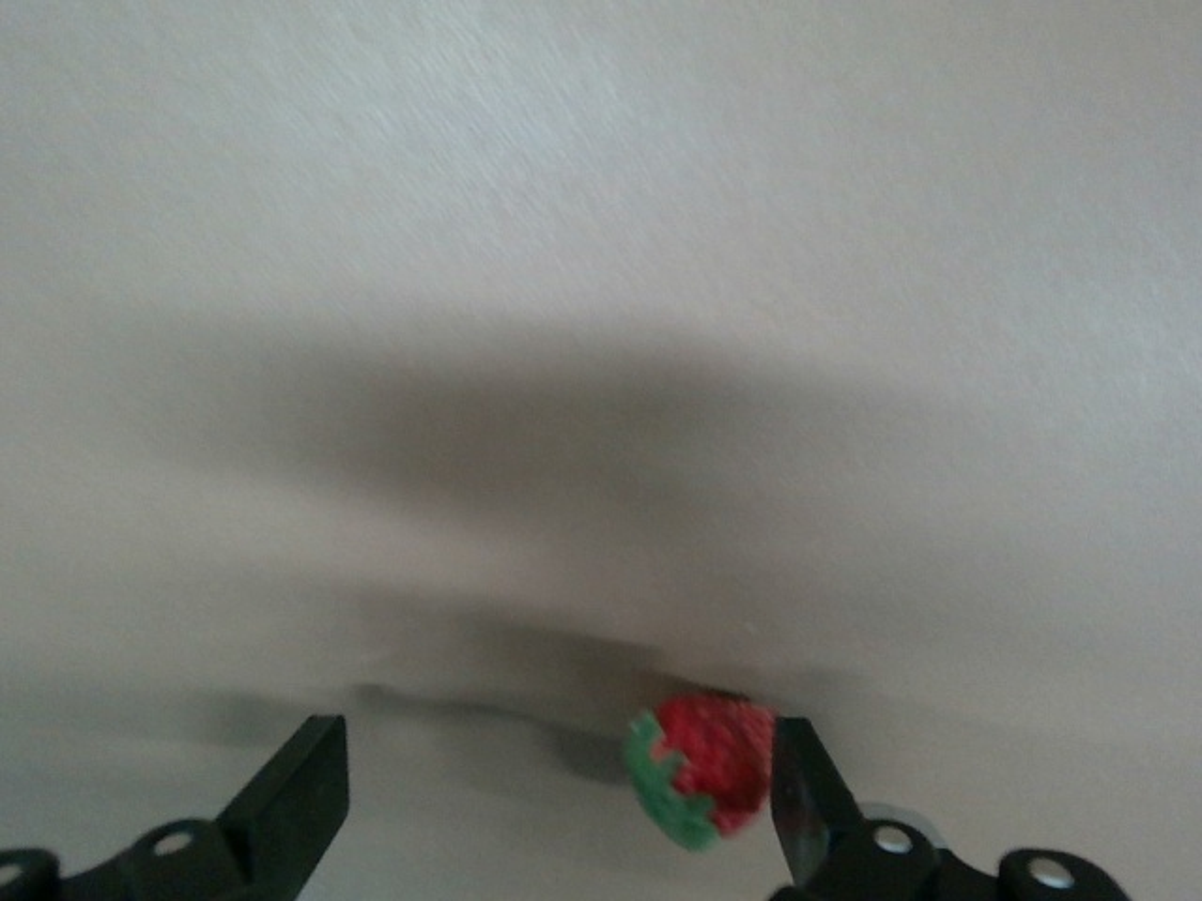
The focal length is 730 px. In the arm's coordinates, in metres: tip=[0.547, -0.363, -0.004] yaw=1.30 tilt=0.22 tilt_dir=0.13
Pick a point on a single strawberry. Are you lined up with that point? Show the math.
Single strawberry: pixel (701, 766)
Where the gripper would land: (561, 729)
Offset right in the picture: about 0.028 m
Offset up in the picture: about 0.005 m (as if seen from straight overhead; perspective puts the point's pixel below the landing spot)
Picture right, in the arm's axes = (cos(yaw), sin(yaw)) = (cos(1.30), sin(1.30)) = (0.267, 0.964)
Picture up, in the arm's axes = (-sin(yaw), cos(yaw)) = (-0.964, 0.267)
Move = offset right * picture right + offset up * picture up = 0.028 * (0.267, 0.964) + 0.005 * (-0.964, 0.267) = (0.003, 0.028) m
New position = tip + move = (0.547, -0.363) + (0.003, 0.028) = (0.550, -0.335) m
Length of the move = sqrt(0.003^2 + 0.028^2) = 0.028 m
Lined up (within 0.02 m)? 0.028 >= 0.02, so no
